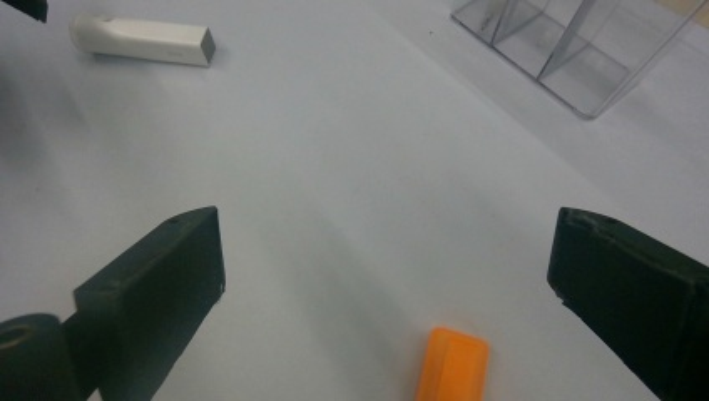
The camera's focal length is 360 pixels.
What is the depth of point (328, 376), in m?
0.169
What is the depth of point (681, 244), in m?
0.194
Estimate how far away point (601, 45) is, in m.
0.195
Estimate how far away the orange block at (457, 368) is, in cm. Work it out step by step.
True size ≈ 2.6 cm
Edges: (422, 362), (485, 373)
Size in pixels = √((485 − 422)² + (373 − 362)²) = 64 px
Depth = focal length × true size ÷ size in pixels = 360 × 2.6 ÷ 64 = 14.6 cm
